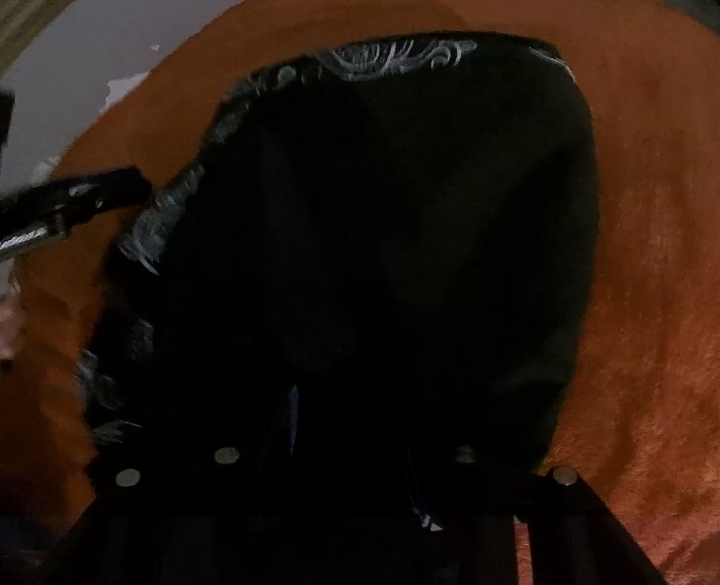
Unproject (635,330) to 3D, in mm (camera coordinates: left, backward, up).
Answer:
(-116, -106, -15)

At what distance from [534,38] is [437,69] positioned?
6.8cm

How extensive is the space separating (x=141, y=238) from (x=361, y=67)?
0.167 m

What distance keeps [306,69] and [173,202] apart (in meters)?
0.120

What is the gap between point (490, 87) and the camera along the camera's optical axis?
0.448 ft

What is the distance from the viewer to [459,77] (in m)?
0.144

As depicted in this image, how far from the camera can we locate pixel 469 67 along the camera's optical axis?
0.143 meters

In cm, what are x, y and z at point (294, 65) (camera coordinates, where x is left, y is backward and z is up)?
(4.3, -19.2, 15.7)

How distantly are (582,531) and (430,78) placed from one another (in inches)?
7.69

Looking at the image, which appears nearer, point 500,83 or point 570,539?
point 570,539

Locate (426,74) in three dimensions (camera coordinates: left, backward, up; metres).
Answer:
(-0.036, -0.151, 0.116)

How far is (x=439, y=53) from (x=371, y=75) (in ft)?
0.137

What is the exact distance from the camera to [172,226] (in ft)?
0.567

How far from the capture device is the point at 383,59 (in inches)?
6.45

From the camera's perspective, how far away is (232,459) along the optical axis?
0.080 metres

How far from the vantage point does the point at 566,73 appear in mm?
123

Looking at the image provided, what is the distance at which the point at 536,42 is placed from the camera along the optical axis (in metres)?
0.133

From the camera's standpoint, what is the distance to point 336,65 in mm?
175

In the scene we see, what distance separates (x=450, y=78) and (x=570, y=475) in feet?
0.582
